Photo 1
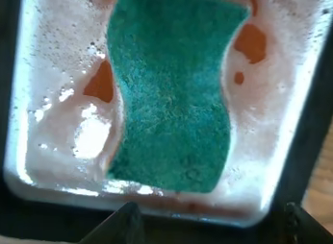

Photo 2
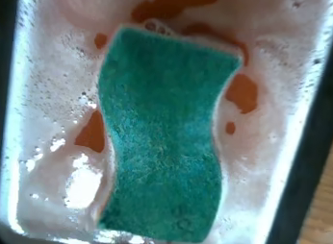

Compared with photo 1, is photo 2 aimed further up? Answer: yes
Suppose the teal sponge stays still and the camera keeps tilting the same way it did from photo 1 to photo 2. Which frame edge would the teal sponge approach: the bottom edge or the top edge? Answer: the bottom edge
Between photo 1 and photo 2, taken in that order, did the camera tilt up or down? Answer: up
